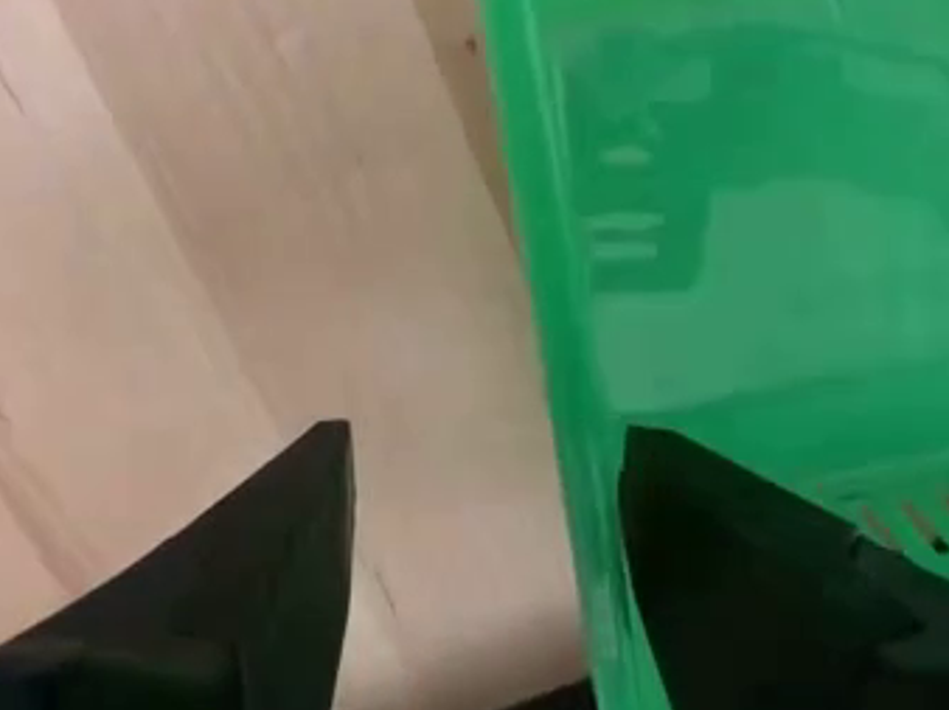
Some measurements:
sideways offset the green basket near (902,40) vs gripper
Right: 0.059 meters
remaining fingertip advance to the green basket?
0.037 meters
How far do you have to raise or lower the gripper, in its own frame, to point straight at the green basket?
Up: 0.045 meters
